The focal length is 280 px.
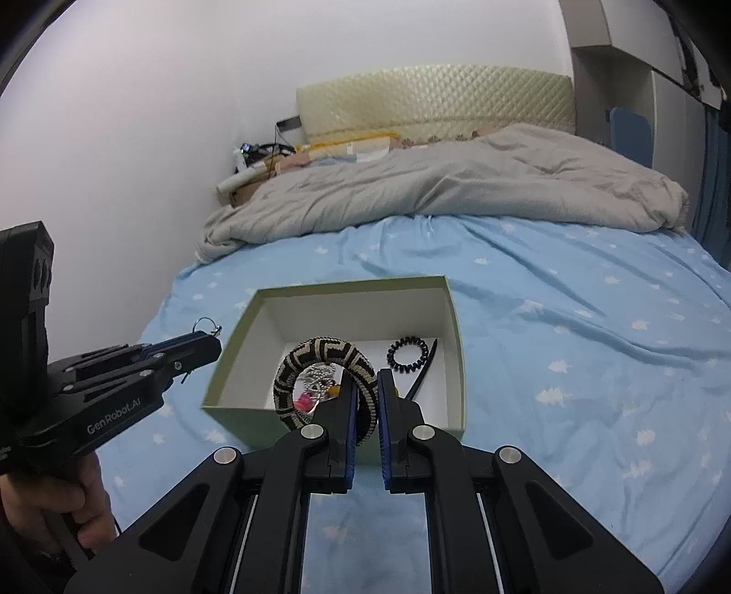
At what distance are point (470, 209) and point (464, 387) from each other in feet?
1.757

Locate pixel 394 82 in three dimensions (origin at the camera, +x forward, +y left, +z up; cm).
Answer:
(125.4, -18.4, 129.9)

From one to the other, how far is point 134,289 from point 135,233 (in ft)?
0.793

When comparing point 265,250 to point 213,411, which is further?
point 265,250

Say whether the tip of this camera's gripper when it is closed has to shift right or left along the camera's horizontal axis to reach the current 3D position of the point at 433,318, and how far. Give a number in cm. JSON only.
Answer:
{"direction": "right", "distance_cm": 8.9}

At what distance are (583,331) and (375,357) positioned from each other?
0.316 metres

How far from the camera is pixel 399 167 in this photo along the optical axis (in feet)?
2.954

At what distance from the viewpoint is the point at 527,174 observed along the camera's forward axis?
2.384 ft

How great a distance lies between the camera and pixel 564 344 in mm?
317

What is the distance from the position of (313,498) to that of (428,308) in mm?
260

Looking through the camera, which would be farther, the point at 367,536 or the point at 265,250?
the point at 265,250

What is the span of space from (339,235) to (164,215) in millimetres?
994

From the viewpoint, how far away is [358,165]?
3.593 feet

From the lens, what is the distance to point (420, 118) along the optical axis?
1.369 m

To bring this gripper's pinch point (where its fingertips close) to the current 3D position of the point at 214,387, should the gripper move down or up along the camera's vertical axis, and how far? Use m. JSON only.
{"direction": "down", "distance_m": 0.048}

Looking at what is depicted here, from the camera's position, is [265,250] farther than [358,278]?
Yes

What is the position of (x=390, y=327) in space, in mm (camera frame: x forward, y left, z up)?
(376, -37, -30)

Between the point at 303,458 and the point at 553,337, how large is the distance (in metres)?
0.390

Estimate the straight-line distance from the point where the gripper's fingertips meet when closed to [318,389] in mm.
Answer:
240

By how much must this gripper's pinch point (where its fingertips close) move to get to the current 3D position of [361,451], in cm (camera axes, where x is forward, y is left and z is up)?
(11.2, 0.2, -10.2)

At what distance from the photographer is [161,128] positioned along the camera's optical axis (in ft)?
2.932

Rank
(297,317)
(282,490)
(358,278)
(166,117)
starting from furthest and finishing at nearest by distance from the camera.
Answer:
(166,117)
(358,278)
(297,317)
(282,490)

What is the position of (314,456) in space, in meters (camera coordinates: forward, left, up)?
(0.069, 0.014, -0.042)

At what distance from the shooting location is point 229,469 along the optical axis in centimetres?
5.7

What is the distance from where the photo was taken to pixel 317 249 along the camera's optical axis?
0.639m

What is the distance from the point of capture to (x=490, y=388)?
305 millimetres

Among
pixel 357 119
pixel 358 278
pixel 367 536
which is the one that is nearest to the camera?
pixel 367 536
